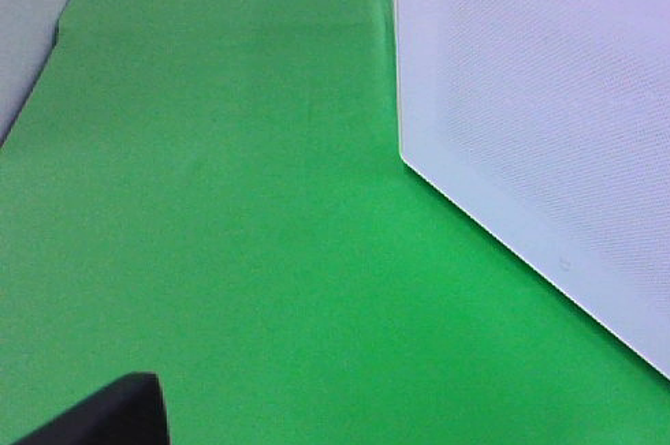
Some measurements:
Determine how far the end effector tips are from the green cloth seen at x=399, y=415. (Unit: mm) Answer in a sentence.
Answer:
The straight-line distance between the gripper tips and the green cloth is 293 mm.
